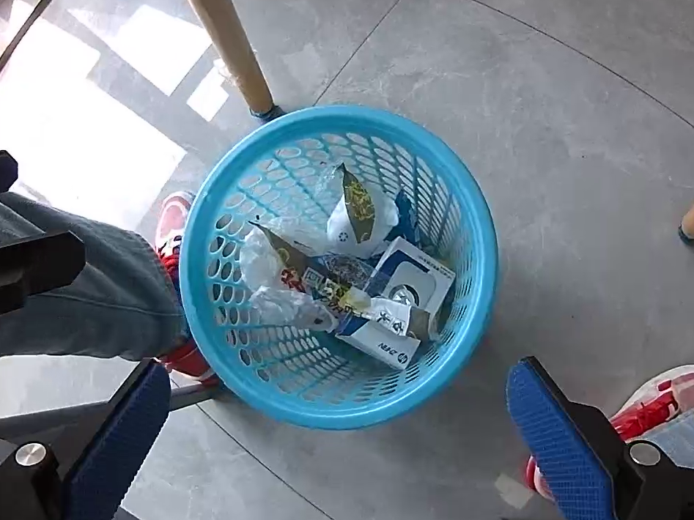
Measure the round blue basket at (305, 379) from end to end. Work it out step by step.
True size ≈ 26.5 cm
Endpoints: (314, 426), (363, 108)
Apparent size = √((363 − 314)² + (426 − 108)²) = 322 px
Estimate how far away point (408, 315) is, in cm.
38.4
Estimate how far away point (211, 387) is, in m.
0.603
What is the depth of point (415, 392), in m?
0.318
